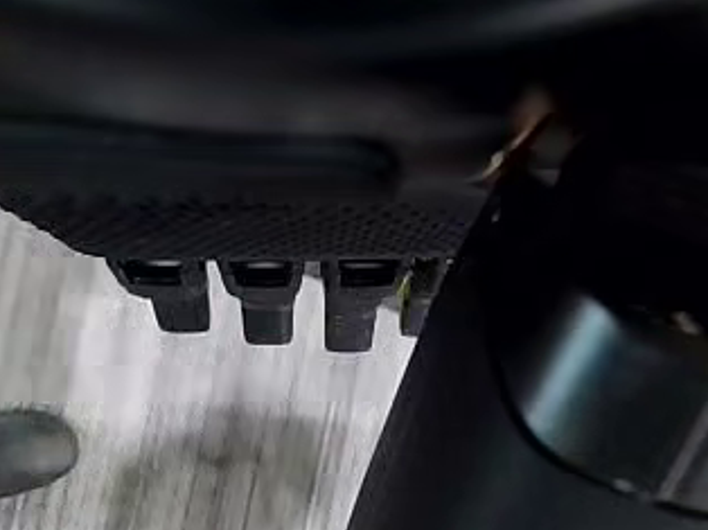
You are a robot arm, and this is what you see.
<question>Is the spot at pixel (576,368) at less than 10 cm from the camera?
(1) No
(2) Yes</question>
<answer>2</answer>
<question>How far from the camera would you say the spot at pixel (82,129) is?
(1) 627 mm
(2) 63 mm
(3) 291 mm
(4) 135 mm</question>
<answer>2</answer>
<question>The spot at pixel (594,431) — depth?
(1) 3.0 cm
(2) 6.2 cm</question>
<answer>2</answer>
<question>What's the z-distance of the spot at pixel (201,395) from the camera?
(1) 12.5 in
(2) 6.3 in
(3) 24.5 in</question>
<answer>3</answer>
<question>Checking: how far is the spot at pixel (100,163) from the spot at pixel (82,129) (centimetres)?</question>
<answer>0.4 cm</answer>
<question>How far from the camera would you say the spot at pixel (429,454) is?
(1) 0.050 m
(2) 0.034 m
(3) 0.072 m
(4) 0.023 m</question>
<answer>3</answer>
